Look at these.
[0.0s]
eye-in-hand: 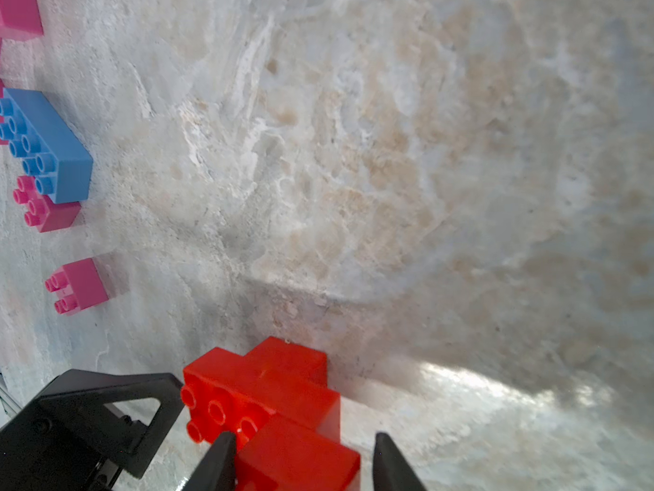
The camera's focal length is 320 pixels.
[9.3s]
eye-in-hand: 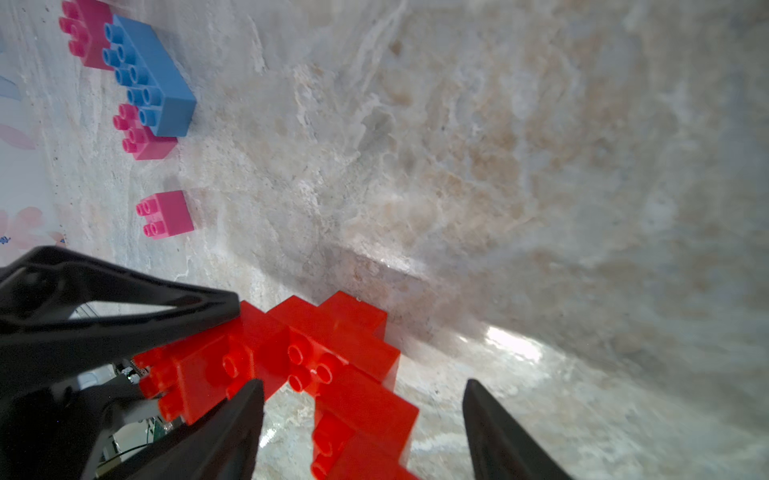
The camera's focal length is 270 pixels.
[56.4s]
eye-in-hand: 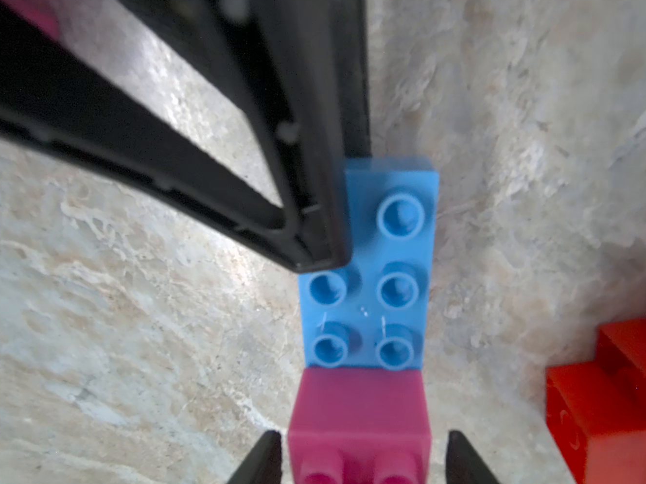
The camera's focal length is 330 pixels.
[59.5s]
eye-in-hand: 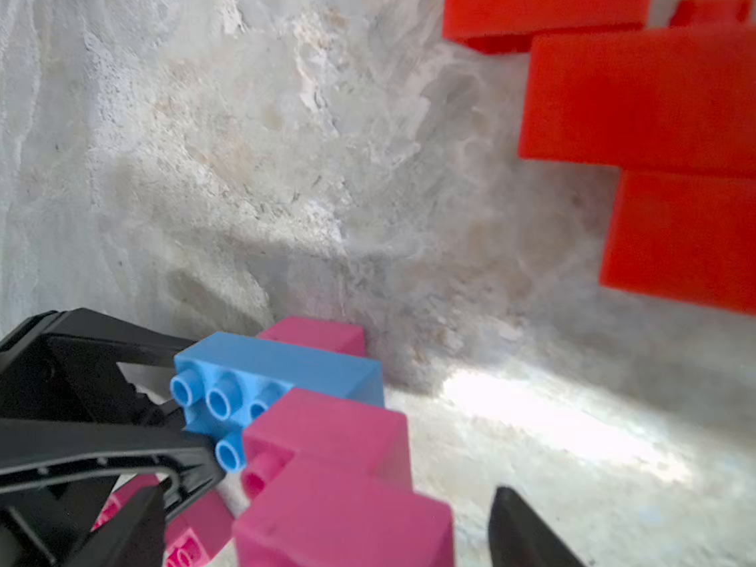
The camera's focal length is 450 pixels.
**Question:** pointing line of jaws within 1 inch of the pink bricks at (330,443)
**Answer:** yes

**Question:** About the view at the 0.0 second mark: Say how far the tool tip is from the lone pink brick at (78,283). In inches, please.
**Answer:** roughly 8.2 inches

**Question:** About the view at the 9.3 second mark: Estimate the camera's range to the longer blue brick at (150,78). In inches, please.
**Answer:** roughly 6.5 inches

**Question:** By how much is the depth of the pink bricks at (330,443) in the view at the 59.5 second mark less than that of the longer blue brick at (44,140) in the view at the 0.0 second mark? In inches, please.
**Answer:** 3.4 inches

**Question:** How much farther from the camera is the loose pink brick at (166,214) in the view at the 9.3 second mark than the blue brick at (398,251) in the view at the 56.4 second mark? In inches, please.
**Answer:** 5.2 inches

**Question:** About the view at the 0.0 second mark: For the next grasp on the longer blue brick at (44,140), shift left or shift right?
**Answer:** left

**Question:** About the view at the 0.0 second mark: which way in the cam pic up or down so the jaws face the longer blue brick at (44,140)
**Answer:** up

